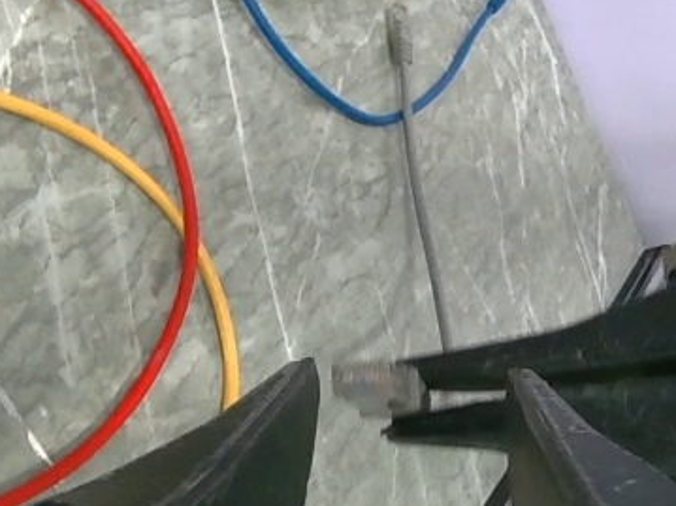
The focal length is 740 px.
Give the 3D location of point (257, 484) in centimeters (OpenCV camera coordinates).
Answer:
(-1.1, 3.3, 10.5)

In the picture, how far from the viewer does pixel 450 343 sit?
0.449 m

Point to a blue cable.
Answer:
(289, 59)

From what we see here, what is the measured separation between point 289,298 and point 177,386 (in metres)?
0.077

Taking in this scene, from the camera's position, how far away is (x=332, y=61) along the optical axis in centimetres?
44.2

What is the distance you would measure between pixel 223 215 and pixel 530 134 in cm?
33.6

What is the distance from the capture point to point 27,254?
28.7 cm

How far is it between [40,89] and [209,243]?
0.091 metres

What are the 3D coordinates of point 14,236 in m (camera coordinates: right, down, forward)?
(-0.117, -0.006, 0.286)

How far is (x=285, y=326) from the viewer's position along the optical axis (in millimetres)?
364

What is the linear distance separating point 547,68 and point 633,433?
0.571 meters

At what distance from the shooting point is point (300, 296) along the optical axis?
1.233 feet

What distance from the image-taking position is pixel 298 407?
134 millimetres

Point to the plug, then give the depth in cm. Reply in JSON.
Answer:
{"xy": [373, 386], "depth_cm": 15.7}

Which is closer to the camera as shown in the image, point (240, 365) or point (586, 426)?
point (586, 426)

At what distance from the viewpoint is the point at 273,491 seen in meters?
0.114

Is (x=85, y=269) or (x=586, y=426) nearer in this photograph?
(x=586, y=426)

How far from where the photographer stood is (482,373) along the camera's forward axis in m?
0.157

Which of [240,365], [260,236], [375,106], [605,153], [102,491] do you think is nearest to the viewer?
[102,491]
